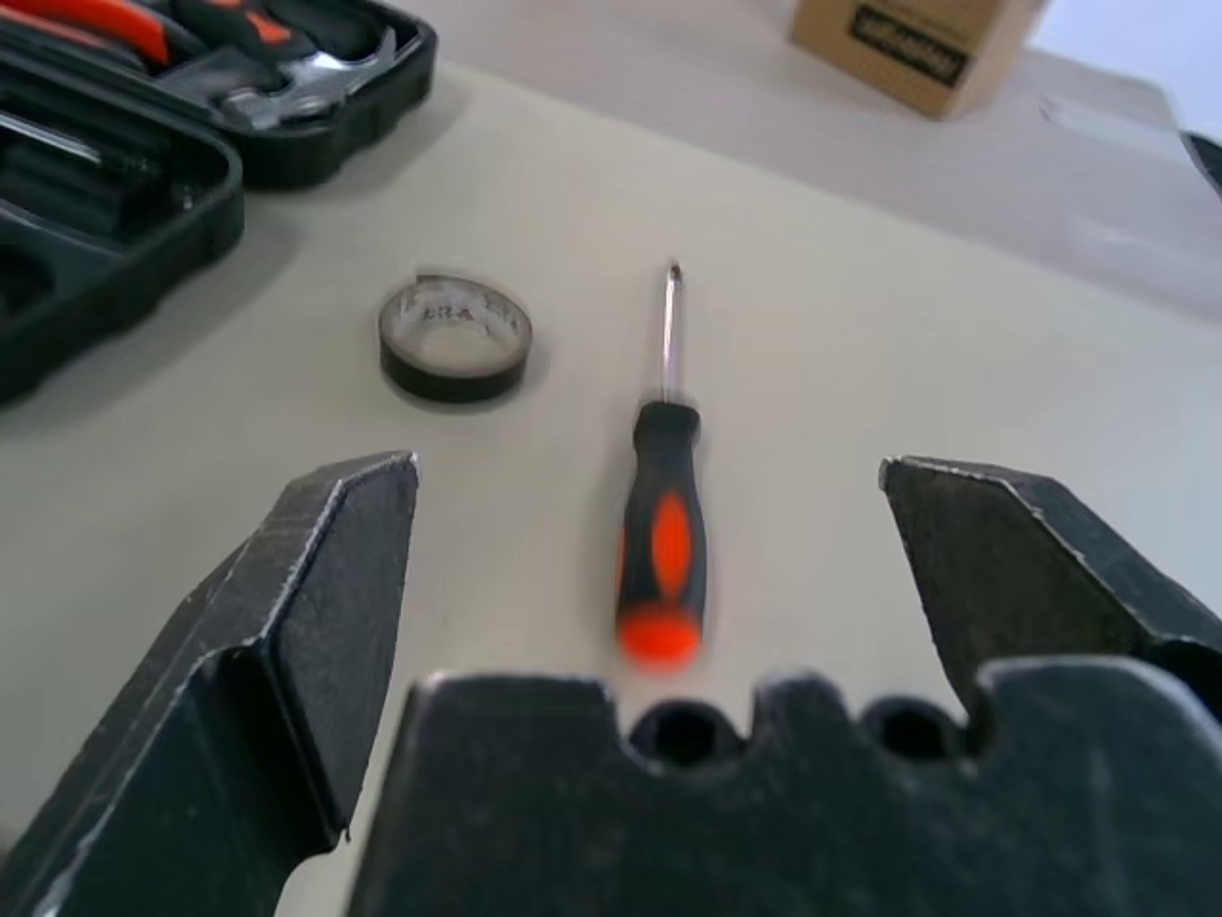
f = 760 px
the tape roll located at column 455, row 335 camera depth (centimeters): 25.9
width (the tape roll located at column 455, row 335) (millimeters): 50
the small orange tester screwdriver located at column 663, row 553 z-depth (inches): 8.2
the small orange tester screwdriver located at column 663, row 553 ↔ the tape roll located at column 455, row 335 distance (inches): 4.3
